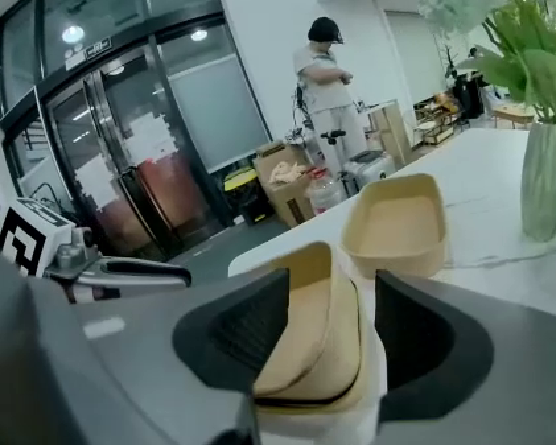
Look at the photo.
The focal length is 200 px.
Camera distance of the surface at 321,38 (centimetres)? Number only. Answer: 108.8
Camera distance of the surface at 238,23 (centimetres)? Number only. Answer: 166.7
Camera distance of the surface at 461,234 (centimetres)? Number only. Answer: 17.6
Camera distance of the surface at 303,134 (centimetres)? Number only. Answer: 187.1
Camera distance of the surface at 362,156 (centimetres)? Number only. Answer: 117.7
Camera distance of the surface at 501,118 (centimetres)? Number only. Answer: 143.9
